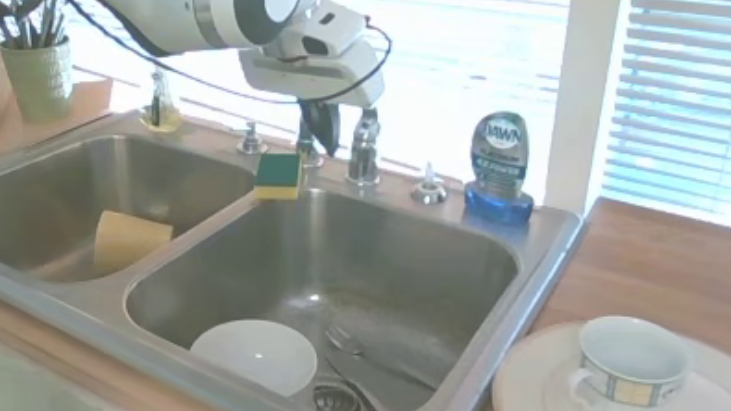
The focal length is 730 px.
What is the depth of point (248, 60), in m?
0.91
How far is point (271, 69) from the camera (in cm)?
89.0
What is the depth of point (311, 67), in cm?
84.0
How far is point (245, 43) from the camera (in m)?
0.71
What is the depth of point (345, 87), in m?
0.82
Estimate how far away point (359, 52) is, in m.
0.80
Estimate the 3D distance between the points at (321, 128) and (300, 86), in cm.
7.1
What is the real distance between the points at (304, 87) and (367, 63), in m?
0.10
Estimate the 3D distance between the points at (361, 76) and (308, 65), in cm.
7.5
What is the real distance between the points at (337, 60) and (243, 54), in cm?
16.3
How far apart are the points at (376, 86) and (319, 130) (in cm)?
12.9
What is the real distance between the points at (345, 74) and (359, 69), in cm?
1.8
